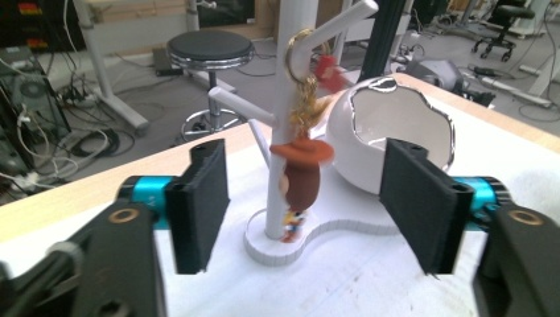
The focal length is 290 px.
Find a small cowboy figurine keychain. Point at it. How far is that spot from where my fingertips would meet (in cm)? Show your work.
Where the fingertips would meet: at (304, 177), depth ≈ 11.4 cm
Small cowboy figurine keychain: at (305, 152), depth ≈ 17.4 cm
Forward = object depth - fingertip depth = 17.4 - 11.4 = 6.0 cm
Right of the fingertips ≈ 0.6 cm
Down from the fingertips ≈ -1.1 cm
Straight-line distance = √(forward² + right² + down²) = √(6.0² + 0.6² + (-1.1)²) = 6.1 cm
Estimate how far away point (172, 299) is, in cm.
22.7
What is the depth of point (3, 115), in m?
1.085
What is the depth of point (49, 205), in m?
0.289
